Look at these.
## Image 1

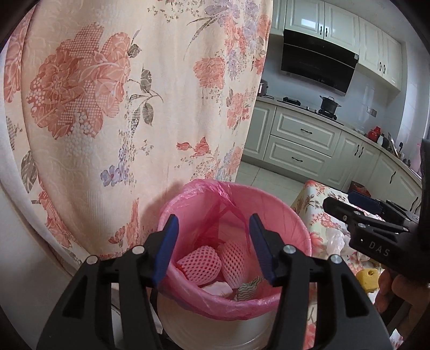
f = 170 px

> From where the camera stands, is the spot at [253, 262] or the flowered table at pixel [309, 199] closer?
the spot at [253, 262]
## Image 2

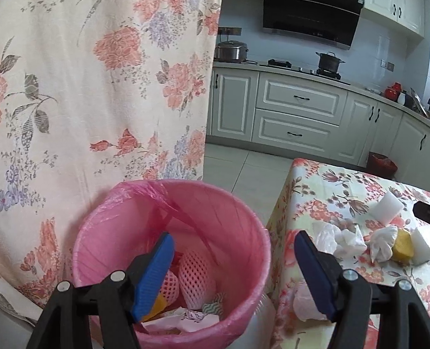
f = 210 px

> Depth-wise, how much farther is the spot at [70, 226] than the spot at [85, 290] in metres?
0.166 m
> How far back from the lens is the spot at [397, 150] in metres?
1.244 m
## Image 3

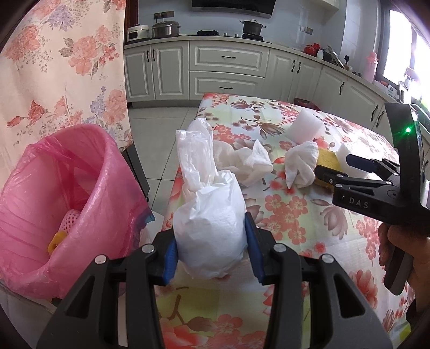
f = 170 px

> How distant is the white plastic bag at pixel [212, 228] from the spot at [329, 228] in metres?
0.181 m
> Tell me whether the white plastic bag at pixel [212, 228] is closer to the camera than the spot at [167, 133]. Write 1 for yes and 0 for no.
1
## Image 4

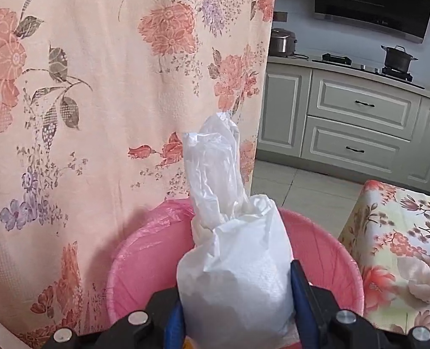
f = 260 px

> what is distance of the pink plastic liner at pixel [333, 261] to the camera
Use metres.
0.244 m
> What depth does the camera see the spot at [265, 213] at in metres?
0.126 m
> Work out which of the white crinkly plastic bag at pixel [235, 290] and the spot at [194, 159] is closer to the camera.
the white crinkly plastic bag at pixel [235, 290]
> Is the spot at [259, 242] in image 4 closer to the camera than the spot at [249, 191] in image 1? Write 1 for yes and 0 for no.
1
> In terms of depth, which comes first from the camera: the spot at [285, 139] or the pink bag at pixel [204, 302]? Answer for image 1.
the pink bag at pixel [204, 302]
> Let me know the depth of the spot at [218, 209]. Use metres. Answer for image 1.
0.350 m
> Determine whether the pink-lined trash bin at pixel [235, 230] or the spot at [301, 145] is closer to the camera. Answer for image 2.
the pink-lined trash bin at pixel [235, 230]
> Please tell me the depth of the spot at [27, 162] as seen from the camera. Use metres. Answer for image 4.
0.145 m
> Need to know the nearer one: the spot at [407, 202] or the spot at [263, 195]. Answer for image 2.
the spot at [407, 202]
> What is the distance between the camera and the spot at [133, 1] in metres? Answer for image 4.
0.219 m
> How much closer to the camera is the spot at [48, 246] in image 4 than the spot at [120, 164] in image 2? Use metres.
0.163 m
